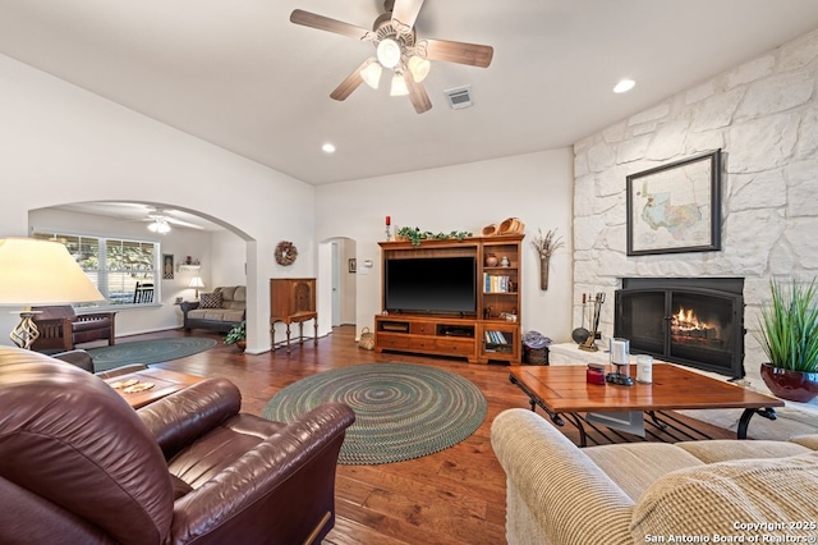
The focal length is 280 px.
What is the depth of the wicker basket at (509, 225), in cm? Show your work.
Edge pixels: (498, 226), (524, 225)
True size ≈ 35.4 cm
Size in the image = √((524 − 498)² + (226 − 225)²) = 26 px
Depth = focal length × true size ÷ size in the image = 280 × 35.4 ÷ 26 = 381.2 cm
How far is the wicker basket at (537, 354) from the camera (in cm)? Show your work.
Edge pixels: (523, 355), (548, 355)
True size ≈ 32.8 cm
Size in the image = 548 − 523 = 25 px
Depth = focal length × true size ÷ size in the image = 280 × 32.8 ÷ 25 = 367.4 cm
